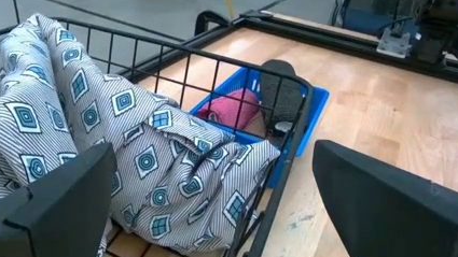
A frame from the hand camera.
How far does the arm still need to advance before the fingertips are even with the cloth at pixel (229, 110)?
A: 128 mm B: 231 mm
B

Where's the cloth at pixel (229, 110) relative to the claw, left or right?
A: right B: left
A

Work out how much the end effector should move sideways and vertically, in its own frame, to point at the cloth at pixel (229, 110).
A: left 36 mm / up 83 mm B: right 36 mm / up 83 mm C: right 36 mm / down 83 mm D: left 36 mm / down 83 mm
C

